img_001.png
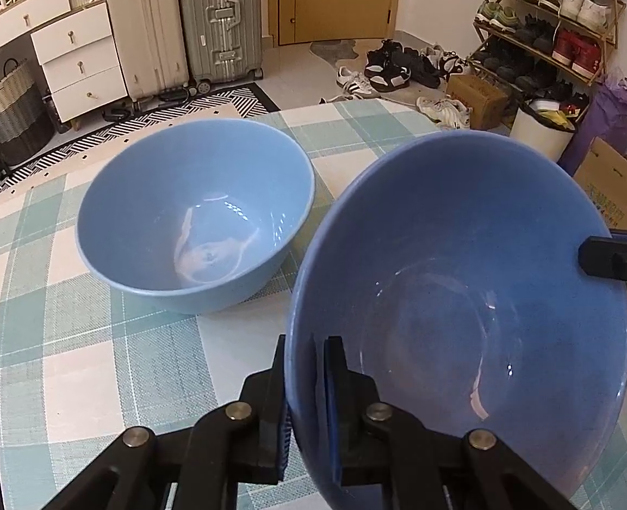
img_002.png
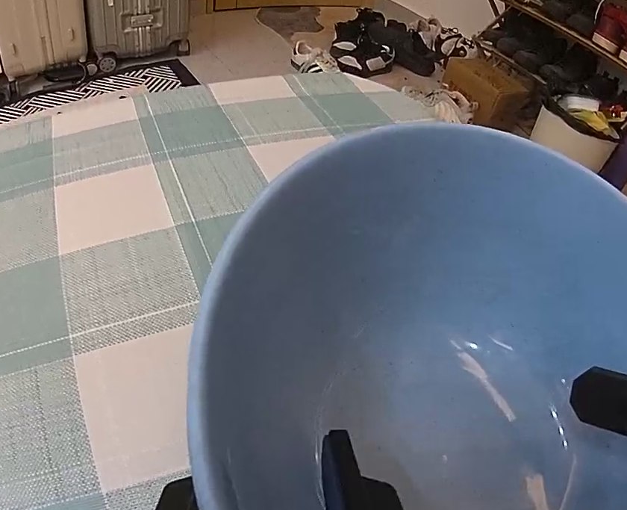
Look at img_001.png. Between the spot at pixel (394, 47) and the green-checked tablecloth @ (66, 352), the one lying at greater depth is the spot at pixel (394, 47).
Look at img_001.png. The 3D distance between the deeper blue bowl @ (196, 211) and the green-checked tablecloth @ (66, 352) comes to 20.7 centimeters.
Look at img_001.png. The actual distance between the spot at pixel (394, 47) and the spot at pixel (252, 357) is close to 238.0 centimeters.
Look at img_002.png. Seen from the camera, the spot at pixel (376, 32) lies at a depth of 201.3 centimeters.
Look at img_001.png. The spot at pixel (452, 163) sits 14.6 centimeters from the camera.
